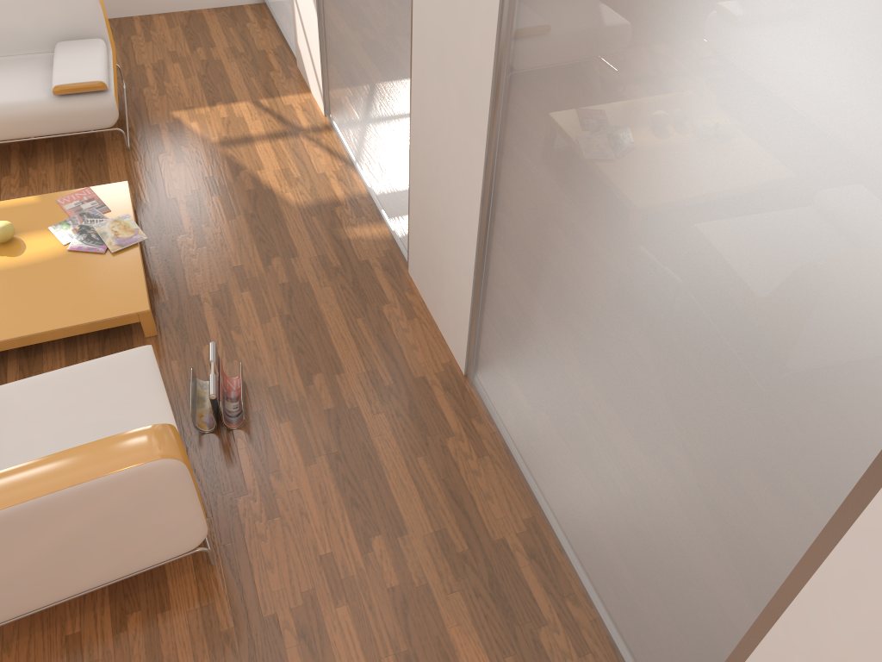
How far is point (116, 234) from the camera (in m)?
3.515
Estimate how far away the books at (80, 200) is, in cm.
366.8
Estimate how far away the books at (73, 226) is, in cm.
355.2
